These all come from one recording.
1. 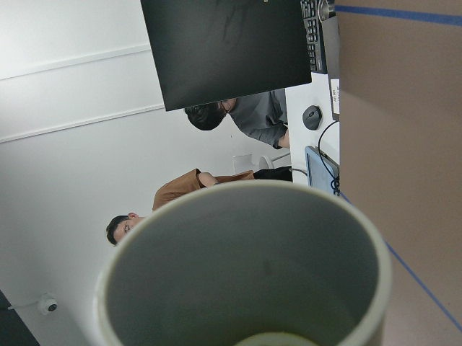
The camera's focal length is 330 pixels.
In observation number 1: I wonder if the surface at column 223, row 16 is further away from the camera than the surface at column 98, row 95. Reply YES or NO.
NO
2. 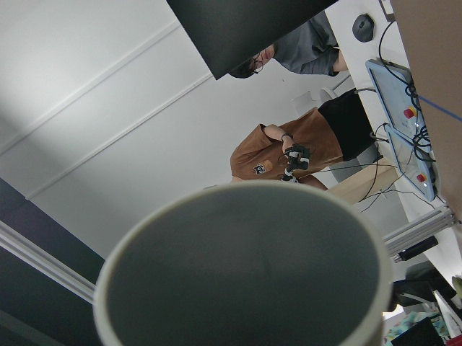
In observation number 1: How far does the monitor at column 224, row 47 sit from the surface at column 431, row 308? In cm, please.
59.0
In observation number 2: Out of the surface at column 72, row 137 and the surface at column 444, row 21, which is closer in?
surface at column 444, row 21
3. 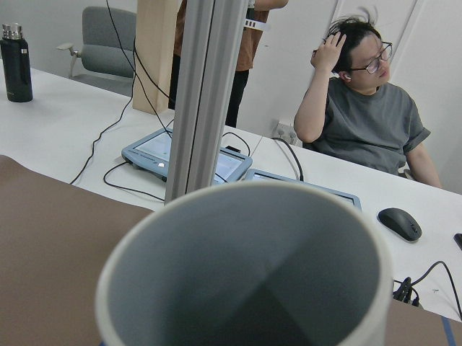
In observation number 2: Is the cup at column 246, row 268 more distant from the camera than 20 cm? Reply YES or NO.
NO
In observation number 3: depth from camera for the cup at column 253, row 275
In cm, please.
14.2
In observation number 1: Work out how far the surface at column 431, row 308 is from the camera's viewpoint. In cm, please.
53.1
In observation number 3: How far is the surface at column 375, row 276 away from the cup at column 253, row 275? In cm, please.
6.1
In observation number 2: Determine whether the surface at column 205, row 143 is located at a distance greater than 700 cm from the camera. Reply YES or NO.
NO
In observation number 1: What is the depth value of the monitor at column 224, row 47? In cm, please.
66.8
